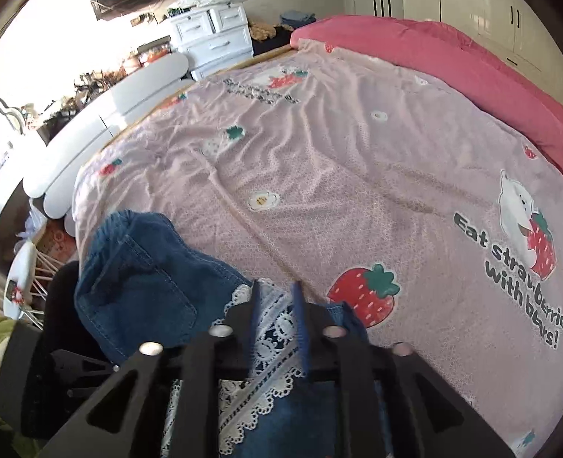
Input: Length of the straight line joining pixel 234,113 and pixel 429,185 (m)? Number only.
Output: 0.35
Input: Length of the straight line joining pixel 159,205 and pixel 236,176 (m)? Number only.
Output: 0.11
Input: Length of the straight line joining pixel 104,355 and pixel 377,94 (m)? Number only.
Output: 0.57
